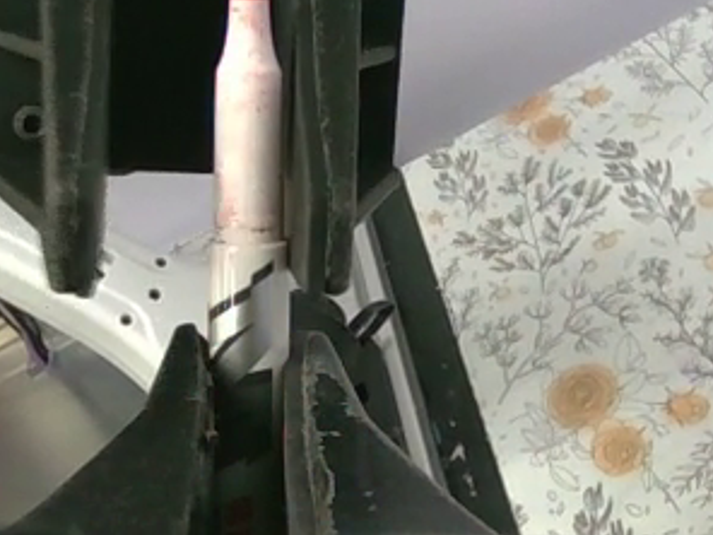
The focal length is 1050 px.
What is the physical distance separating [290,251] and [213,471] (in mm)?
39

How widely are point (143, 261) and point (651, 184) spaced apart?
31.7cm

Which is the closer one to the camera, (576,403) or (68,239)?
(68,239)

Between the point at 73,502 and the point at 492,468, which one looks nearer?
the point at 73,502

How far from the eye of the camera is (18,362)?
85.5cm

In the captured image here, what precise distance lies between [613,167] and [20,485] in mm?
469

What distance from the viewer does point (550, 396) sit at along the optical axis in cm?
57.6

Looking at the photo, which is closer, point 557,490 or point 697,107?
point 557,490

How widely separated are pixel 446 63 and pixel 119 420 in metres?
0.356

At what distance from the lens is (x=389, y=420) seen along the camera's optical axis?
617mm

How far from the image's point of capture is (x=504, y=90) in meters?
0.807

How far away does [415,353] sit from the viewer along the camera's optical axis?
25.56 inches

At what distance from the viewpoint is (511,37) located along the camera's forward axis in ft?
2.545

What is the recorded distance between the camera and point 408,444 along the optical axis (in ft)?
1.967

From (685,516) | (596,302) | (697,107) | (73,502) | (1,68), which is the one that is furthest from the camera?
(697,107)

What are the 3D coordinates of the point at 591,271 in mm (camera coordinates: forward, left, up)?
(620, -135, -2)

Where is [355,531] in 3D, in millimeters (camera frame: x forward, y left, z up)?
(80, 0, -20)

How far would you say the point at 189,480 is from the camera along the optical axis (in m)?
0.090

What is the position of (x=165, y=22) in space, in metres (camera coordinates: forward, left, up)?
(0.182, 0.034, 0.044)

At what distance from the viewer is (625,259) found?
0.613 metres

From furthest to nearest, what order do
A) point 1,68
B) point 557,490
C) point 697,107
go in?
point 697,107
point 557,490
point 1,68

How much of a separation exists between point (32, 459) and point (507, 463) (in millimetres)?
378

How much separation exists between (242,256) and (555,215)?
55.8 centimetres
